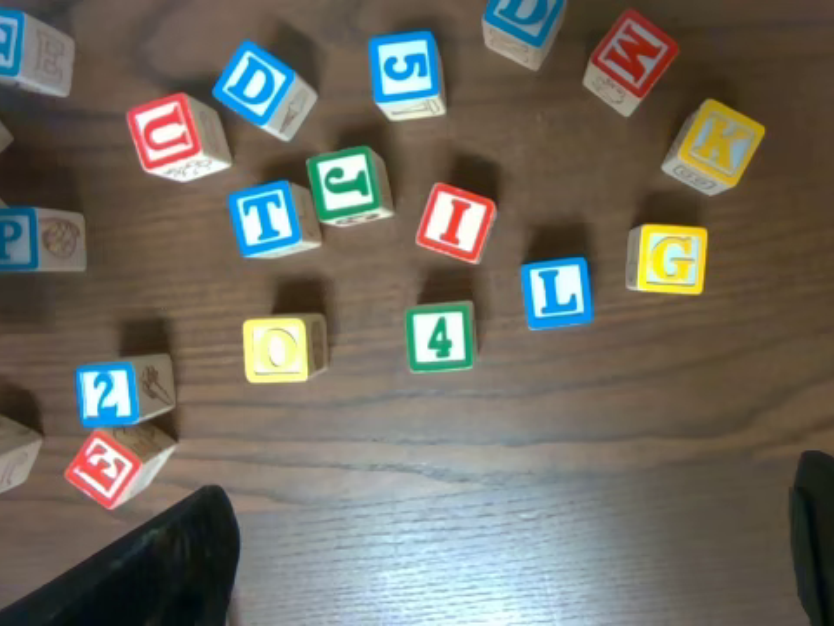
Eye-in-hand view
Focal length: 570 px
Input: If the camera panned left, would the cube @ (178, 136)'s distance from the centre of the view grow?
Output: no
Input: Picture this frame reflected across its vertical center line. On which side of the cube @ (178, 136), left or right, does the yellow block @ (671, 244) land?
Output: left
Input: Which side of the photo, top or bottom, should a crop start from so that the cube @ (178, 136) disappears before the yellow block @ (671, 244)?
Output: top
